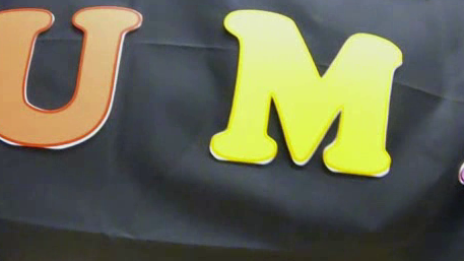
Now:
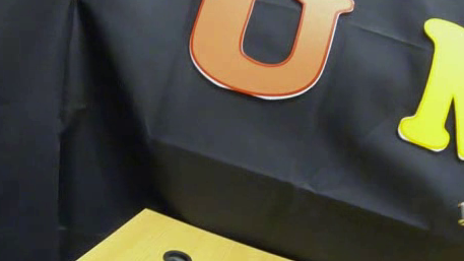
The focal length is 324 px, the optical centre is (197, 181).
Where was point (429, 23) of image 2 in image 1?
[231, 18]
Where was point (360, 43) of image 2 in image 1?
[153, 60]
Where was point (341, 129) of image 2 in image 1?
[142, 164]
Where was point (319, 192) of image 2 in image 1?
[137, 237]
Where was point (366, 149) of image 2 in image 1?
[179, 180]
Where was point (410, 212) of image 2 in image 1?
[252, 236]
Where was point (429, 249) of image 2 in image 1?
out of view
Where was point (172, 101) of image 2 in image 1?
out of view
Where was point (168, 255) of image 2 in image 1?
out of view
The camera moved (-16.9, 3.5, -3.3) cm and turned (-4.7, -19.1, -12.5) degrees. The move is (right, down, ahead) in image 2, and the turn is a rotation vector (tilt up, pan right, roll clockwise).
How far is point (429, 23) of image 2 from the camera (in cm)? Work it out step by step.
In image 1: (231, 18)
Lens distortion: too large to triangulate
Depth by eye ≈ 44.3 cm
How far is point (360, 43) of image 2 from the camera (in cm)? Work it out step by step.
In image 1: (153, 60)
Lens distortion: too large to triangulate
Depth by eye ≈ 51.0 cm
